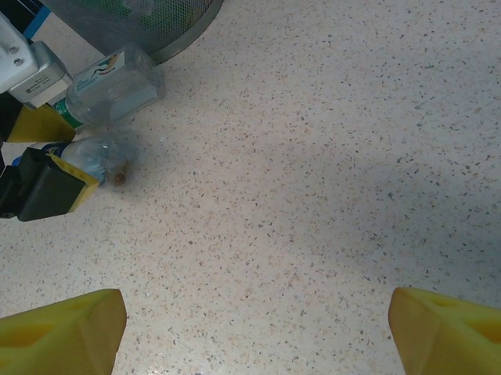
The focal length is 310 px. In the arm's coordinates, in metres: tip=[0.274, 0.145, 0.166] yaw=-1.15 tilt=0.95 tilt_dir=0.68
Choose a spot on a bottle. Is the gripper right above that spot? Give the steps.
Bottle: pixel (124, 82)
Where the gripper would land: (327, 322)
Error right in the image ≈ -0.193 m
Error up in the image ≈ 0.252 m
Image right, in the arm's axes = (cos(yaw), sin(yaw)) = (cos(-1.15), sin(-1.15)) = (0.408, -0.913)
Image up, in the arm's axes = (-sin(yaw), cos(yaw)) = (0.913, 0.408)
Move = error right × image right + error up × image up = -0.193 × (0.408, -0.913) + 0.252 × (0.913, 0.408) = (0.151, 0.279) m
New position = tip + move = (0.274, 0.145) + (0.151, 0.279) = (0.425, 0.424) m
Length of the move = √(0.151² + 0.279²) = 0.317 m
Lined up (within 0.02 m)? 0.317 ≥ 0.02, so no
